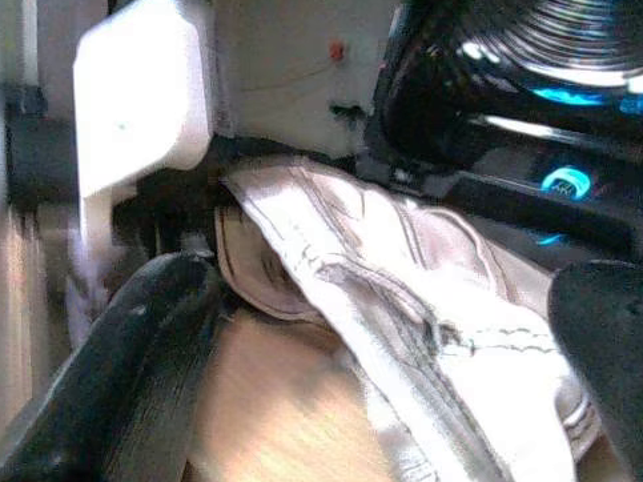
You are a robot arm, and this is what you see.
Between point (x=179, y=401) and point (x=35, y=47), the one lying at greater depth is point (x=35, y=47).
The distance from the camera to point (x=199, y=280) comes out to 90 mm.
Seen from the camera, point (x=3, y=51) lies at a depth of 358 mm.
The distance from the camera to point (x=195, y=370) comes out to 87 mm.
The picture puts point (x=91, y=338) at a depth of 71 mm.
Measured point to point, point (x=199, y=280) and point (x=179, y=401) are 20 mm apart.
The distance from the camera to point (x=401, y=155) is 619 mm.
